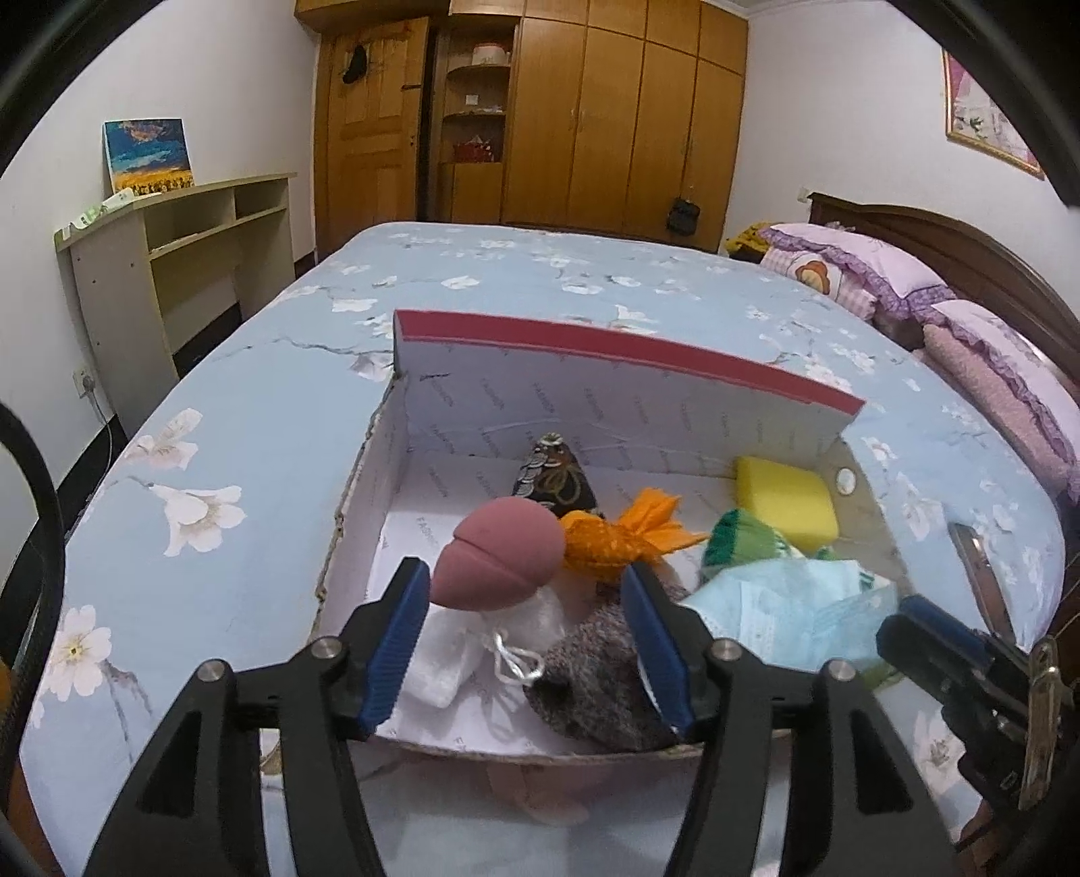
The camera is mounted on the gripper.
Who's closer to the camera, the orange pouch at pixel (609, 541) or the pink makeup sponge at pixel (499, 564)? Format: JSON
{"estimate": "pink makeup sponge"}
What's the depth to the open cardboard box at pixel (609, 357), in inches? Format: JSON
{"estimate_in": 7.5}
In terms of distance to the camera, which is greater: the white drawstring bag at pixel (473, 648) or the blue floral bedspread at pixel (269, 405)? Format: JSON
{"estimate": "blue floral bedspread"}
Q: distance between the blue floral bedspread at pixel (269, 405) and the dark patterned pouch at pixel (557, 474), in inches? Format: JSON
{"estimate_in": 9.2}
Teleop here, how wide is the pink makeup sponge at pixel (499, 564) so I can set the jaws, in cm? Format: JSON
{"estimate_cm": 4.1}
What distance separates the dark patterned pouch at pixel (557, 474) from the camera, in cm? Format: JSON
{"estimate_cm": 19.3}
